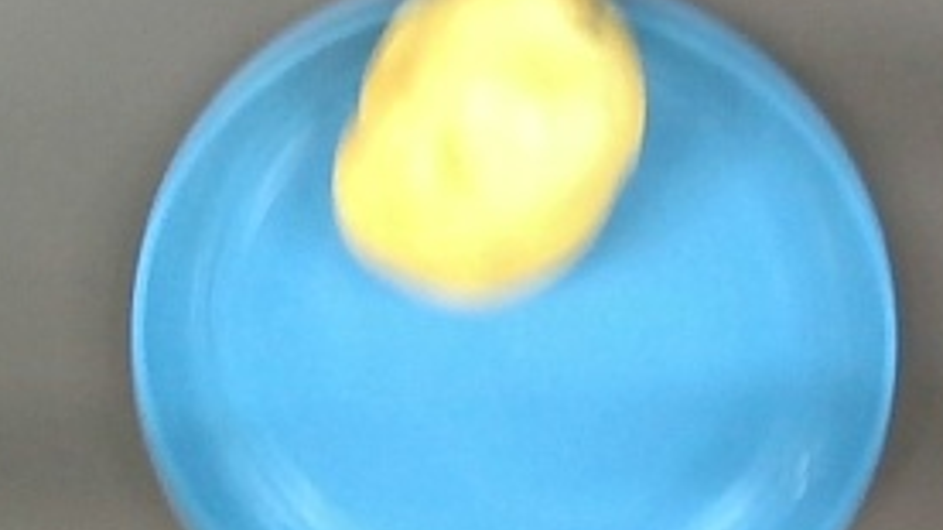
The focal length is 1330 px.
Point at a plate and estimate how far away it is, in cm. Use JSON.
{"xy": [548, 497], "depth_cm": 37.1}
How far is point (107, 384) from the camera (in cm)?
36.7
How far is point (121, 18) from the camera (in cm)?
33.7
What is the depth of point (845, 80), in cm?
34.4
